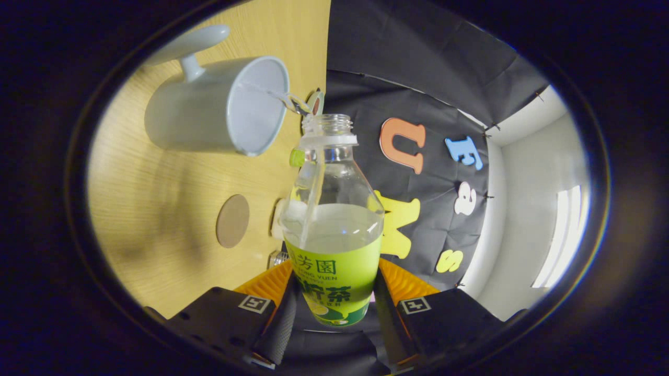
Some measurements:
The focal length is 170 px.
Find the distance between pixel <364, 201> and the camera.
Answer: Approximately 0.090 m.
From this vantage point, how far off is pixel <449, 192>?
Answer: Maybe 0.859 m.
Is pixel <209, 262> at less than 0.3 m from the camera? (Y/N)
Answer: Y.
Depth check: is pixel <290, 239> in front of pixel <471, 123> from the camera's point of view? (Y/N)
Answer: Y.
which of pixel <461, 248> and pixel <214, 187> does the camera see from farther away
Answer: Pixel <461, 248> sits farther back.
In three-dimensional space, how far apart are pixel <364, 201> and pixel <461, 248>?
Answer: Approximately 1.238 m.
